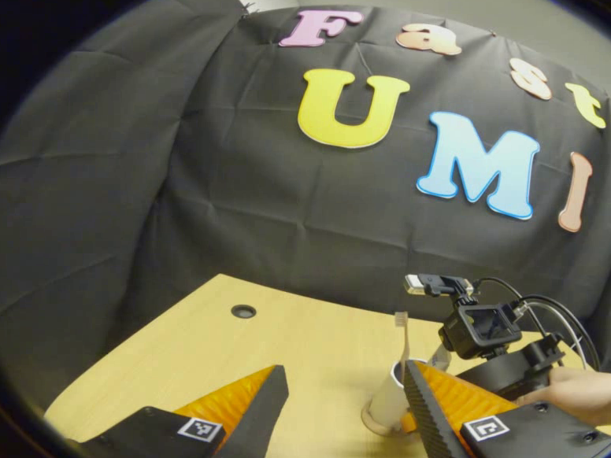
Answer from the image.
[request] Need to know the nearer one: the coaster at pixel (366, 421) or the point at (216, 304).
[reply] The coaster at pixel (366, 421)
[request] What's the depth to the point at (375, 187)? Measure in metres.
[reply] About 0.732 metres
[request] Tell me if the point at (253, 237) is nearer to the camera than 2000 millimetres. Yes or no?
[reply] Yes
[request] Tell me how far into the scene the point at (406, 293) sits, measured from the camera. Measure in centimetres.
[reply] About 71.2 centimetres
